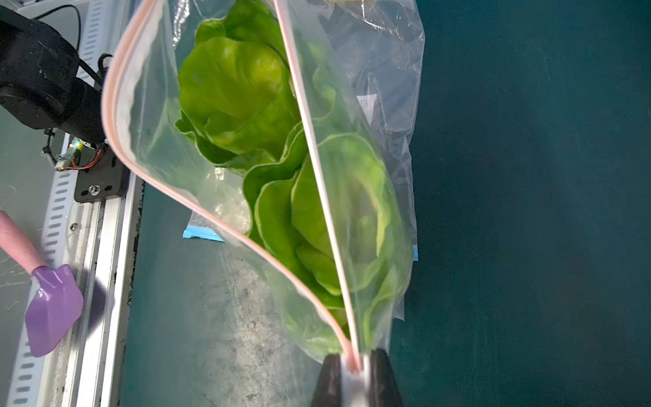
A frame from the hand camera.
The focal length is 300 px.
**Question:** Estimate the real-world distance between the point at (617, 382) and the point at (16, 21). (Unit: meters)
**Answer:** 0.633

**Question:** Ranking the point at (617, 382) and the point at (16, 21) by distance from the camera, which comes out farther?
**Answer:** point at (16, 21)

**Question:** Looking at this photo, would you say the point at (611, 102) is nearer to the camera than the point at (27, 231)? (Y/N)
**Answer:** Y

